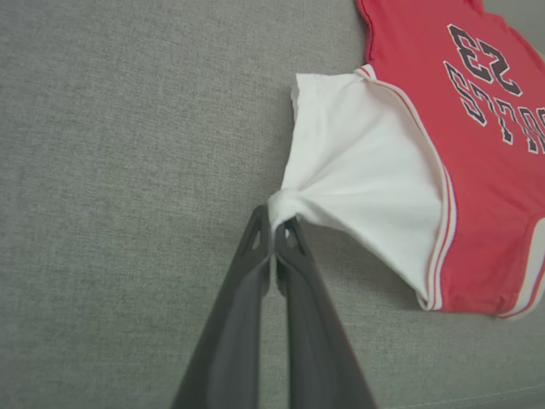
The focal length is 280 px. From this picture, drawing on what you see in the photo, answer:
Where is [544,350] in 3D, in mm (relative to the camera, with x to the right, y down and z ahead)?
(190, 102, 192)

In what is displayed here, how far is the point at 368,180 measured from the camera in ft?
0.473

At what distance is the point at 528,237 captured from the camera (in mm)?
191

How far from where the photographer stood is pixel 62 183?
11.4 cm

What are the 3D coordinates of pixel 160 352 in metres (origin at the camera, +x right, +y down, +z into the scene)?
(-0.047, 0.062, 0.115)

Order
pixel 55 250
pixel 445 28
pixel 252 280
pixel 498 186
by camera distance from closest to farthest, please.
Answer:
pixel 252 280 → pixel 55 250 → pixel 498 186 → pixel 445 28

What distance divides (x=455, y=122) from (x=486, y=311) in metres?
0.137

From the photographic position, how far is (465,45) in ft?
0.926

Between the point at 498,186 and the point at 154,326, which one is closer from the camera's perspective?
the point at 154,326

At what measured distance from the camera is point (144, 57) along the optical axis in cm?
14.2

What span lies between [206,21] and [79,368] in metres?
0.191

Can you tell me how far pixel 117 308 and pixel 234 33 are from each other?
6.54 inches

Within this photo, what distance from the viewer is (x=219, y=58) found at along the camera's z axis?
6.24 inches

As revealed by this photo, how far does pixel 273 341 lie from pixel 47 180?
0.123m

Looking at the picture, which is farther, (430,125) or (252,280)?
(430,125)

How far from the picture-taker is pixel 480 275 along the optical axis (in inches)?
7.00

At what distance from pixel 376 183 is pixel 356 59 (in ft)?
0.364

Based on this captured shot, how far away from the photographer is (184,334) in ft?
0.392

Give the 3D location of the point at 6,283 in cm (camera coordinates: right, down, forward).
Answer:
(-10.3, 3.1, 10.0)

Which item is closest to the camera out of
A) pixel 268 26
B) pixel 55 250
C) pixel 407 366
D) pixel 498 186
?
pixel 55 250

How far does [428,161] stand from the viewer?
0.164 metres

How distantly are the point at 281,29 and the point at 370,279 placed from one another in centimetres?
17.0

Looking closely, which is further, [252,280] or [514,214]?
[514,214]
